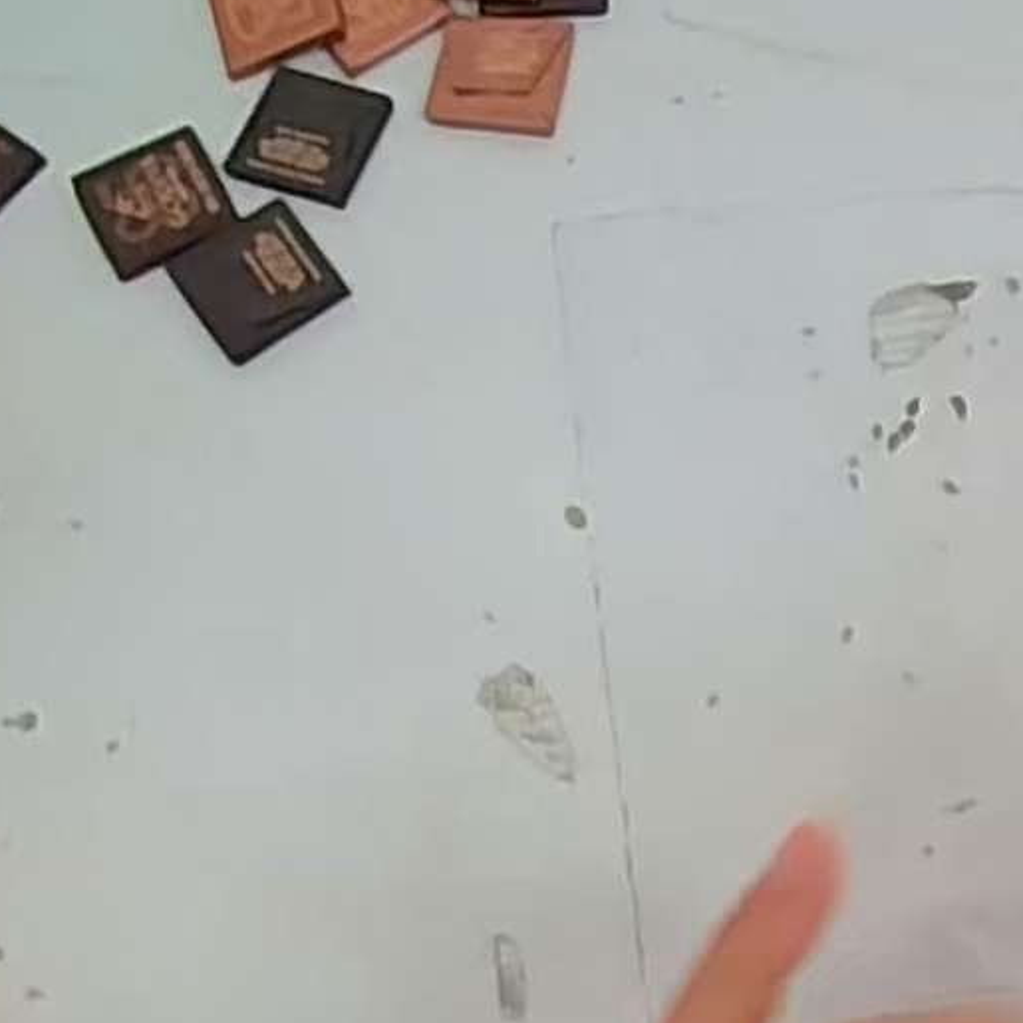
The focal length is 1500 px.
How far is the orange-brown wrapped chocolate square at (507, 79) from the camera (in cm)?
39.2
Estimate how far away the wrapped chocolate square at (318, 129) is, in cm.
38.5
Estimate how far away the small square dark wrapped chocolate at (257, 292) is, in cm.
37.4
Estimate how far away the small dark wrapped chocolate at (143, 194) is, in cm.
38.0
